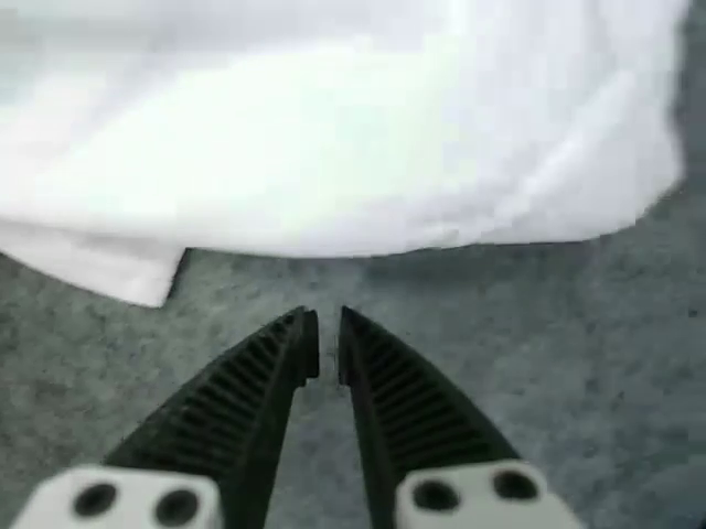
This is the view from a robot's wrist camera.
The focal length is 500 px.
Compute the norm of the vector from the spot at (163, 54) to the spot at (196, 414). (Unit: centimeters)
9.9cm
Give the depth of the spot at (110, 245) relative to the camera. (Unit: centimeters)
15.7cm
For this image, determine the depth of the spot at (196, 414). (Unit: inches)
3.6in
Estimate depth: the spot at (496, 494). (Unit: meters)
0.076m
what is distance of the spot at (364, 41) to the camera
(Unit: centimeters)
13.2cm
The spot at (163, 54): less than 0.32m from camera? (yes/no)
Yes
